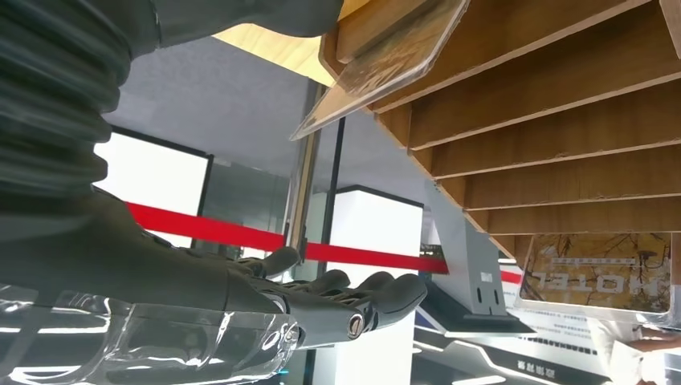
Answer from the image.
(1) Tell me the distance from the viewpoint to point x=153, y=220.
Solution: 27.0 inches
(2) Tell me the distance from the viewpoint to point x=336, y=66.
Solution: 5.4 inches
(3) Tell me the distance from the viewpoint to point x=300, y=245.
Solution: 32.6 inches
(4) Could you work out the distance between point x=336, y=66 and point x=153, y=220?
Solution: 26.3 inches
